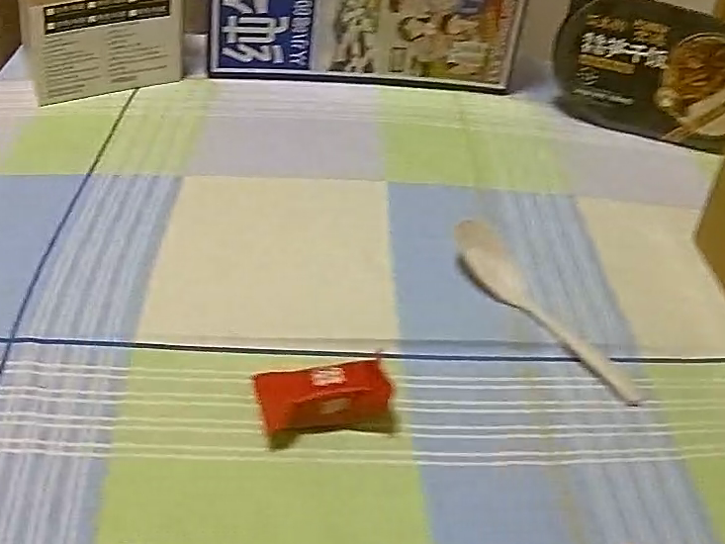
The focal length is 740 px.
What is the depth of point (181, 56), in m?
0.59
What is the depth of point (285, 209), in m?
0.48
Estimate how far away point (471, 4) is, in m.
0.58
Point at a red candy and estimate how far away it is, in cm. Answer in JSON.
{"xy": [344, 394], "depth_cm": 34.5}
